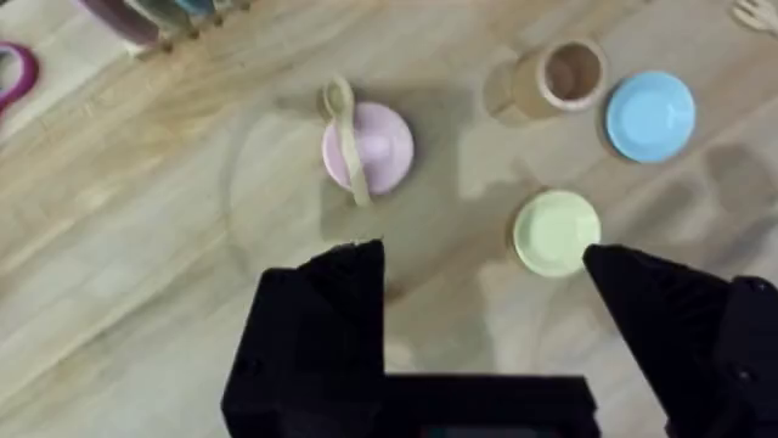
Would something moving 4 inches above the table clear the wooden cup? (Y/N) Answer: Y.
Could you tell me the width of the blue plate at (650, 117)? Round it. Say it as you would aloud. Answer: Three inches.
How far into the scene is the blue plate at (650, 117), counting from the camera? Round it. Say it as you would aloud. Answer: Sixteen inches.
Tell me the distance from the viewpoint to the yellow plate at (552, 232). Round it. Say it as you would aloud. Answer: Sixteen inches.
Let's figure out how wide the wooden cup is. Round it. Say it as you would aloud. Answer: Two inches.
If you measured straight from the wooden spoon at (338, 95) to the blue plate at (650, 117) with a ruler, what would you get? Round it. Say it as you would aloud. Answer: Eleven inches.
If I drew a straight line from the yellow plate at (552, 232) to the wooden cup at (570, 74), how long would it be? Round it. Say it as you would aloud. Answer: Five inches.
